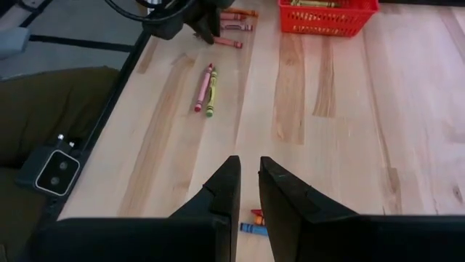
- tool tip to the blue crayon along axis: 4.0 inches
